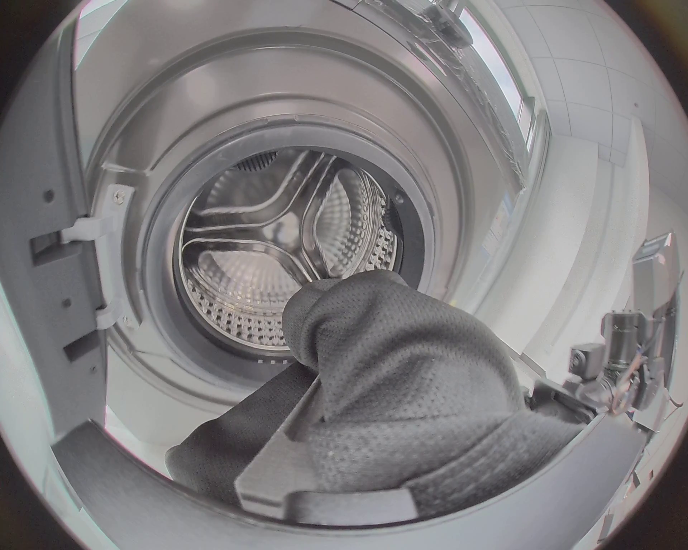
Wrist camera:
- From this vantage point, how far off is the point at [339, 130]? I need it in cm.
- 11.4cm
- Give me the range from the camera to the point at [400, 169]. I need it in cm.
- 14.6cm
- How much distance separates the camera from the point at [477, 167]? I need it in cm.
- 17.7cm
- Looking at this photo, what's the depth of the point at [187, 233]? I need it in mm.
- 324mm
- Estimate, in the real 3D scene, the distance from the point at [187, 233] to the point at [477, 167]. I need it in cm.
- 52.3cm
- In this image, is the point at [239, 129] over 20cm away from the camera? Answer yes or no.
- no
